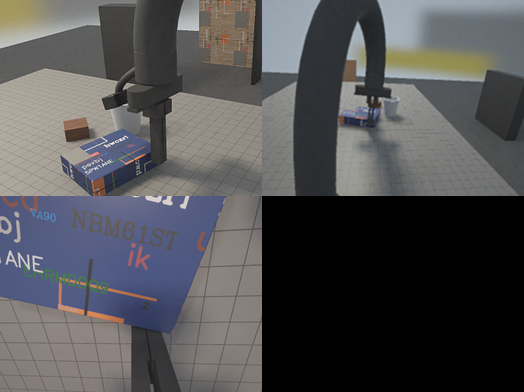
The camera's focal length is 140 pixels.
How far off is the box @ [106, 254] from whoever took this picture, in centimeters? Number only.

7.8

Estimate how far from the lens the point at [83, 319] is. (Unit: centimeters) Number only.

13.9

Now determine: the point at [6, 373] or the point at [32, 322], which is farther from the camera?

point at [6, 373]

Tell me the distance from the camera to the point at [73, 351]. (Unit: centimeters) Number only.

15.6

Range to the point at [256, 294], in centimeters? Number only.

11.8

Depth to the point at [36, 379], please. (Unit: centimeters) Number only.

17.8

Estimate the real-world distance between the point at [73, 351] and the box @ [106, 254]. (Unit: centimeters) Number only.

12.6

